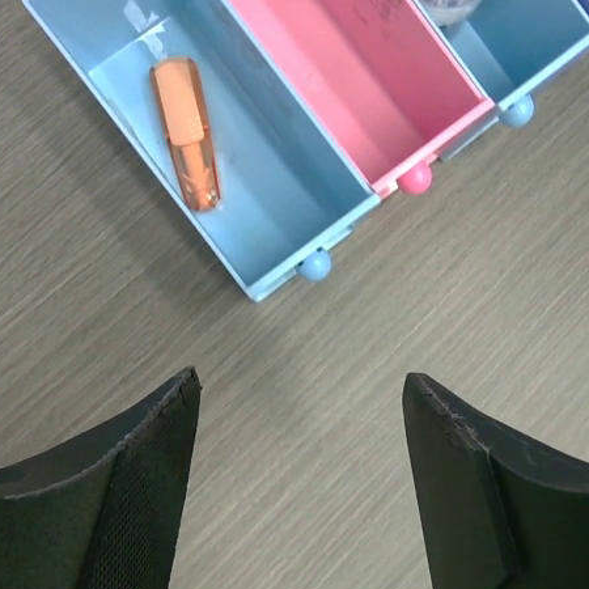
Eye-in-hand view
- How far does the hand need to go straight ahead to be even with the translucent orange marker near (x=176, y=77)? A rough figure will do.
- The translucent orange marker near (x=176, y=77): 8 in.
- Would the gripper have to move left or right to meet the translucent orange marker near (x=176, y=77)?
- For the translucent orange marker near (x=176, y=77), it's left.
